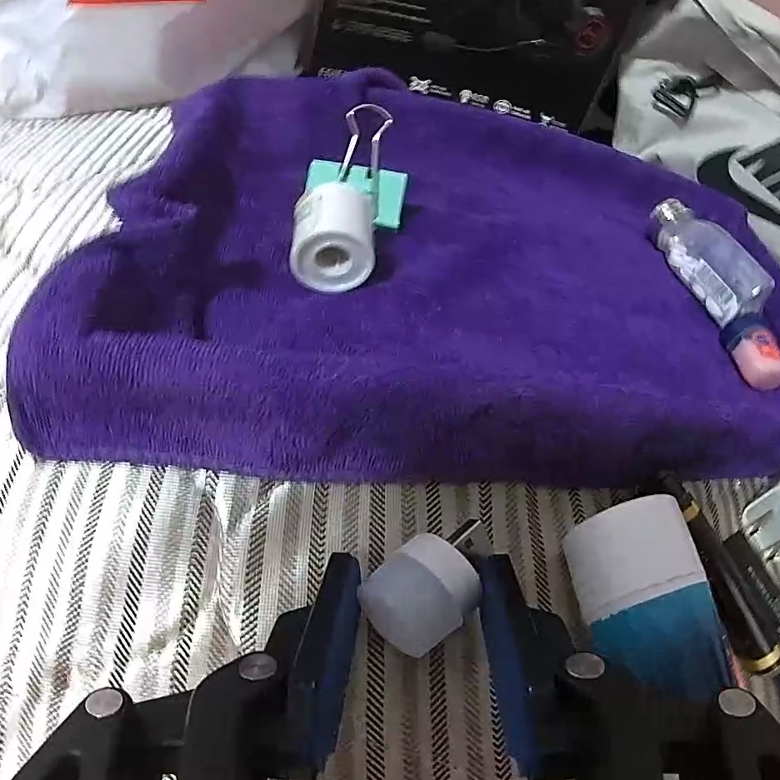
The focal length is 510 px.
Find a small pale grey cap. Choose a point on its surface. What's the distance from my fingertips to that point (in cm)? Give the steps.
Where the fingertips would meet: pixel (417, 571), depth ≈ 13.1 cm
Small pale grey cap: pixel (418, 595), depth ≈ 10.6 cm
Ahead = object depth - fingertip depth = 10.6 - 13.1 = -2.5 cm
Right of the fingertips ≈ 0.0 cm
Down from the fingertips ≈ -0.1 cm
Total distance = sqrt(ahead^2 + right^2 + down^2) = sqrt((-2.5)^2 + 0.0^2 + (-0.1)^2) = 2.5 cm
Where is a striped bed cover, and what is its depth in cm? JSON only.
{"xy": [8, 570], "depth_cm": 10.1}
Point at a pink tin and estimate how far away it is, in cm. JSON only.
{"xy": [759, 356], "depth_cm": 20.7}
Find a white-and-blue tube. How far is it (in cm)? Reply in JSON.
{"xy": [642, 595], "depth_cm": 10.8}
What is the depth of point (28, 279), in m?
0.155
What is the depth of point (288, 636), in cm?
8.9
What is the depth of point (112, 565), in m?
0.112
